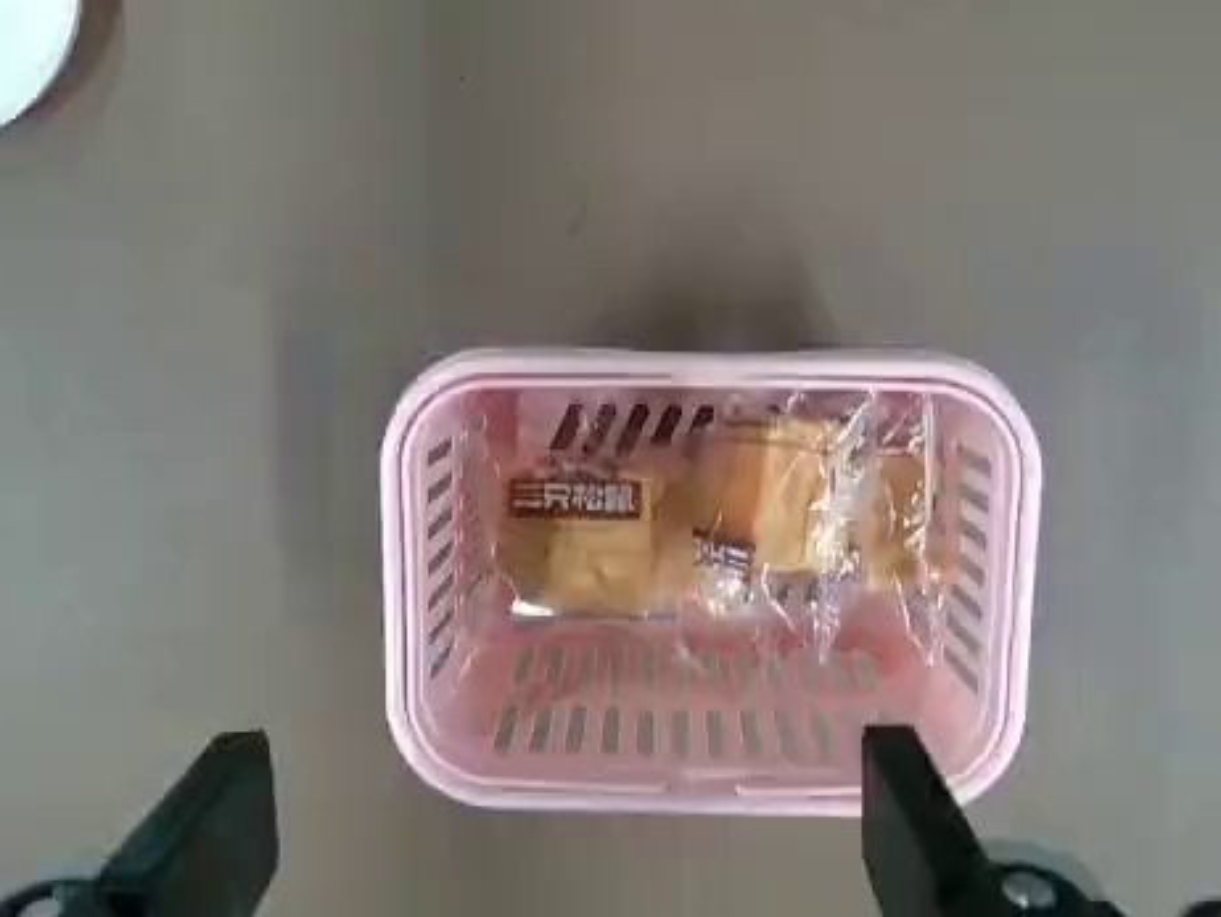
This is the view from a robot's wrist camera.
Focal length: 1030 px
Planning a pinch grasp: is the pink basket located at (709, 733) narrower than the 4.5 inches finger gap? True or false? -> False.
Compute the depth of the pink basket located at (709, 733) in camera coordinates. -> I'd say 49.8 centimeters.
